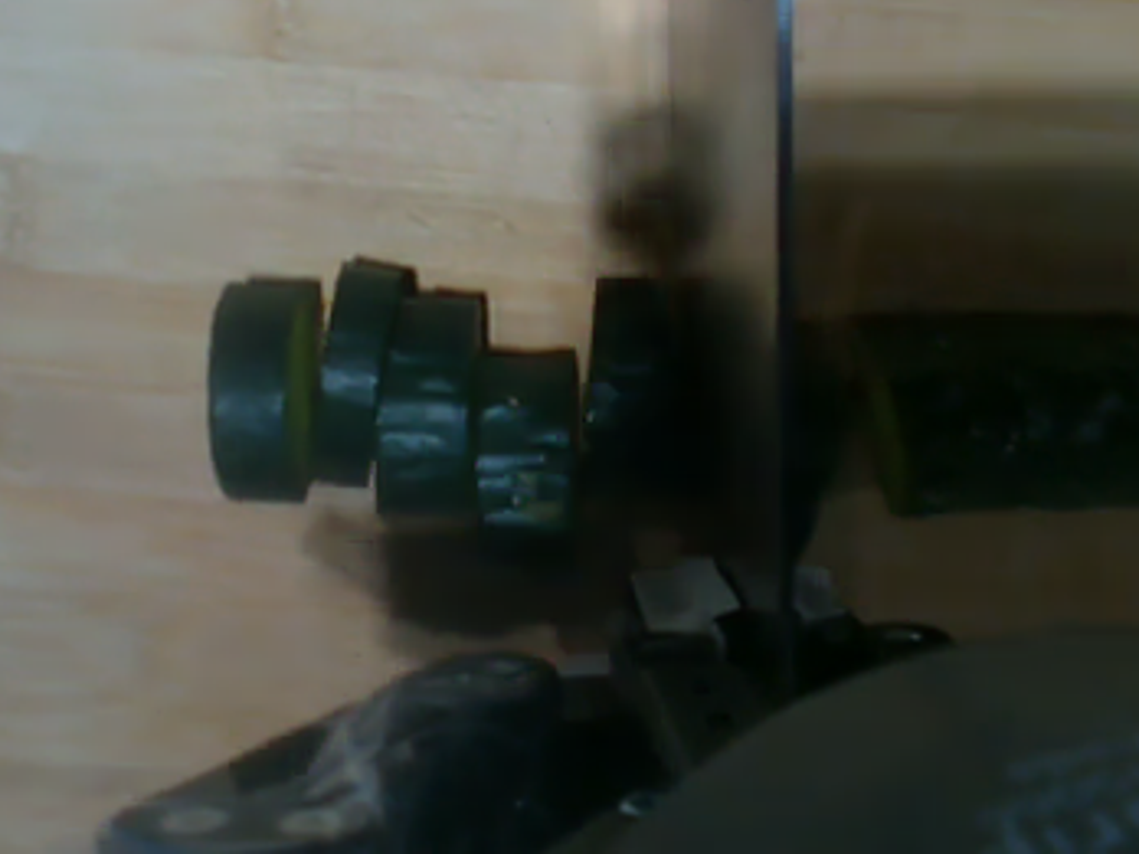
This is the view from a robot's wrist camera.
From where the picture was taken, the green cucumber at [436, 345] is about 23.1 cm away.
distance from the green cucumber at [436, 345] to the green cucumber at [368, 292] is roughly 1.5 cm
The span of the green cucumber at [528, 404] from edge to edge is 1.5 cm.
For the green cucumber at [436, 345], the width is 1.4 cm.
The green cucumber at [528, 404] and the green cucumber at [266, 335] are 4.2 cm apart.
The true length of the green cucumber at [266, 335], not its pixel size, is 3.4 cm.
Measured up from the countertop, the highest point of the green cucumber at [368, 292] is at 4.9 cm.
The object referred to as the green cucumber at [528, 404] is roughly 2.8 cm long.
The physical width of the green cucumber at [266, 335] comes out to 1.7 cm.
